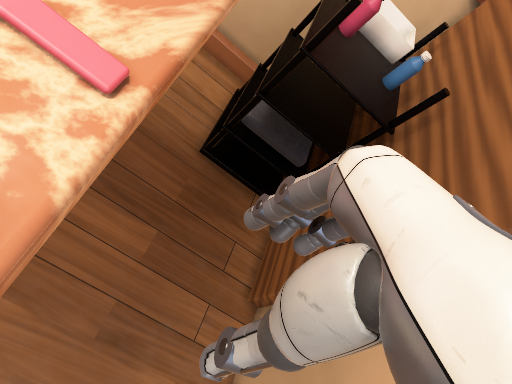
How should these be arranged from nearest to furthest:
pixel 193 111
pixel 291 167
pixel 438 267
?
1. pixel 438 267
2. pixel 291 167
3. pixel 193 111

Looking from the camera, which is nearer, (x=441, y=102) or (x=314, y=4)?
(x=441, y=102)

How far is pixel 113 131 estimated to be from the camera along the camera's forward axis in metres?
0.248

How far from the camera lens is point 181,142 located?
1.327 metres

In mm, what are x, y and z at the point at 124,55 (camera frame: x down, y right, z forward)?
(-104, -100, 275)

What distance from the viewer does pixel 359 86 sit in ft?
3.305

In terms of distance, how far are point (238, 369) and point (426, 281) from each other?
98 mm

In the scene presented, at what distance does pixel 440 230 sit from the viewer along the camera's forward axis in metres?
0.085

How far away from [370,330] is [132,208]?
1.110m

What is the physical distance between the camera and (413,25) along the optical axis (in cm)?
128.9

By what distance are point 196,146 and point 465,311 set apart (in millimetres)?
1331

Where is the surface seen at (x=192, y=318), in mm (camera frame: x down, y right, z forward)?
(386, -194, 1107)

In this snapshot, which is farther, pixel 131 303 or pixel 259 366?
pixel 131 303

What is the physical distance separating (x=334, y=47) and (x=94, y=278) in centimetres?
91.9

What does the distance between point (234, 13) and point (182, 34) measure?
4.221 feet

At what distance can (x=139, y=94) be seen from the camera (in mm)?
270

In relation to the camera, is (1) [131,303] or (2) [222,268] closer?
(1) [131,303]

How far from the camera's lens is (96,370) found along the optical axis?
0.917 metres

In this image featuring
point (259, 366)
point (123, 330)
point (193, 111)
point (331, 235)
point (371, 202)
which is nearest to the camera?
point (371, 202)

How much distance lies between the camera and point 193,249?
1.195 m

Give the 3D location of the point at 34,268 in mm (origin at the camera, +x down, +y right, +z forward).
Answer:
(195, -563, 923)

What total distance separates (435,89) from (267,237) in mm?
751

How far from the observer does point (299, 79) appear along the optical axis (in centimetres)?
121.0
